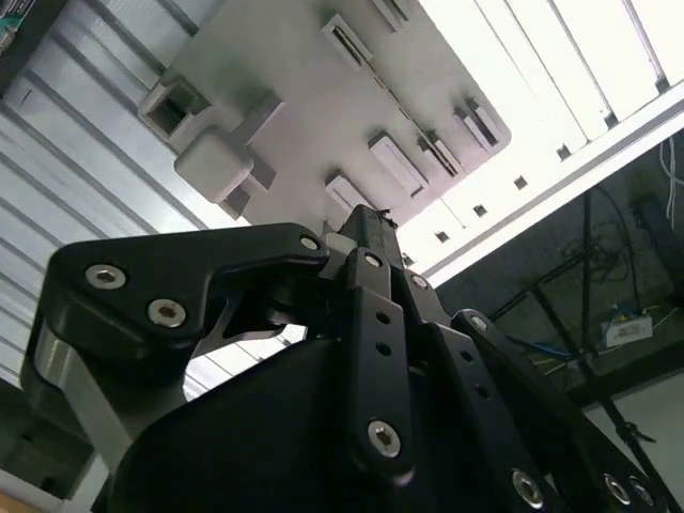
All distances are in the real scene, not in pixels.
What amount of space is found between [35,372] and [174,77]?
28.9cm

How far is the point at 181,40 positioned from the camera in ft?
1.00

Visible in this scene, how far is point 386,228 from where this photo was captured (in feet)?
0.52

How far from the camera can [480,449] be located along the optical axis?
0.07 m

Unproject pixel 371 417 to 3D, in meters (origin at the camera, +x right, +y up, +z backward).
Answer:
(0.005, -0.025, -0.066)

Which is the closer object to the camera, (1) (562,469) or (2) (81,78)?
(1) (562,469)

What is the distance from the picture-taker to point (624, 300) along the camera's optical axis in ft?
4.58

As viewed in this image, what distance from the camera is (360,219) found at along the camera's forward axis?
0.16 metres

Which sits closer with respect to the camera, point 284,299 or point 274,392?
point 274,392

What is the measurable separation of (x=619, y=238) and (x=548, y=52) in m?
1.21

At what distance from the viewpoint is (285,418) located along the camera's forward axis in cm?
6.8

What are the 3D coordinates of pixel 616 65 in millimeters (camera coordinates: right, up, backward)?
(203, 139, -308)

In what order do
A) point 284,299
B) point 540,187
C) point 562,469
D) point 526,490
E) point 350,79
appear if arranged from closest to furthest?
point 526,490
point 562,469
point 284,299
point 350,79
point 540,187

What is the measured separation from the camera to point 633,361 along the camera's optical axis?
1523mm

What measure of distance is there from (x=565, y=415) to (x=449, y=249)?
0.995 feet

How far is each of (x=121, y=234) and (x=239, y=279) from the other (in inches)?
13.68

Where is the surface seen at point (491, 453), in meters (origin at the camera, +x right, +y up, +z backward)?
(0.025, -0.033, -0.068)

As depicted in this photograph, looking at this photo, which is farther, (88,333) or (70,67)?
(70,67)

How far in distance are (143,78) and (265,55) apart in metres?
0.10

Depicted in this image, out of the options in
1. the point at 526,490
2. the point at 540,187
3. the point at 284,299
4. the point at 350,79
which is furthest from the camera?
the point at 540,187

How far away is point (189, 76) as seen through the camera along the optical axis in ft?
1.02

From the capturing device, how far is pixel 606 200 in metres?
1.23

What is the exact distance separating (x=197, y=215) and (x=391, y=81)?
0.660 ft
